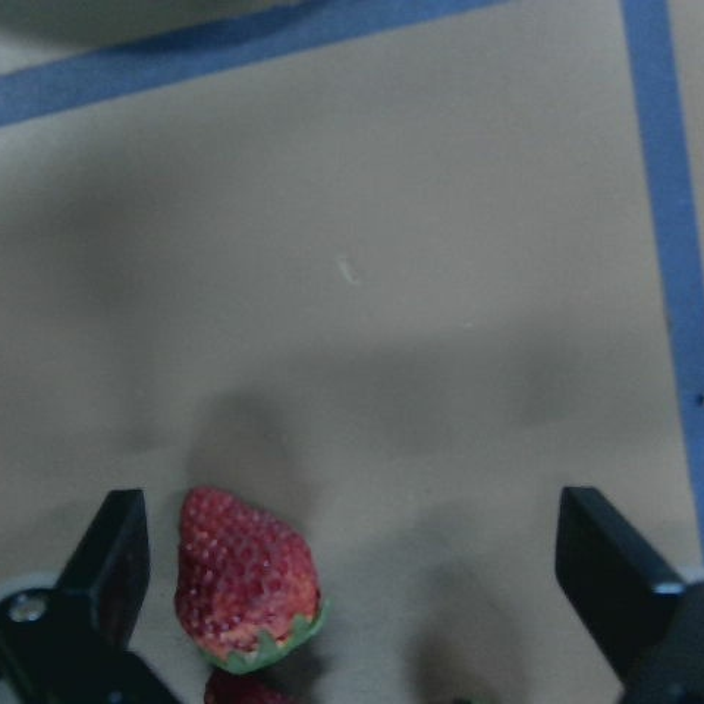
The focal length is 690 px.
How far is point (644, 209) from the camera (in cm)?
14.9
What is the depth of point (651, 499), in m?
0.161
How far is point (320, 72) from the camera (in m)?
0.142
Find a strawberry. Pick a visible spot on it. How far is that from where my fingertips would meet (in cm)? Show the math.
Where the fingertips would meet: at (348, 515), depth ≈ 15.9 cm
Strawberry: at (247, 602), depth ≈ 13.5 cm
Forward = object depth − fingertip depth = 13.5 − 15.9 = -2.4 cm
Right of the fingertips ≈ -2.2 cm
Down from the fingertips ≈ 1.1 cm
Distance = √(forward² + right² + down²) = √((-2.4)² + (-2.2)² + 1.1²) = 3.4 cm
